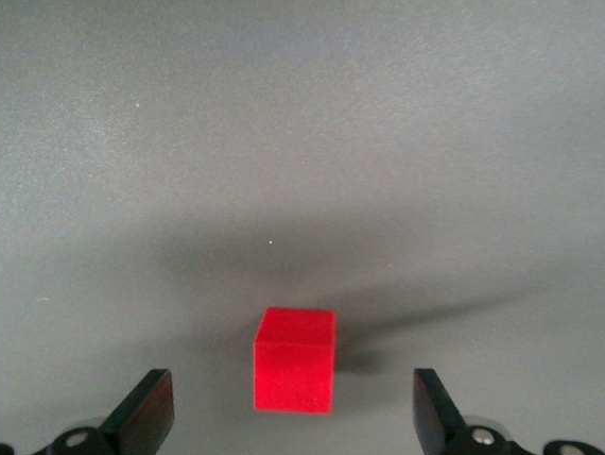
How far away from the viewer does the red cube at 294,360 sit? approximately 17.2 cm
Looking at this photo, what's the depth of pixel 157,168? approximately 19.4 cm
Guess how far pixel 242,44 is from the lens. approximately 18.0 cm
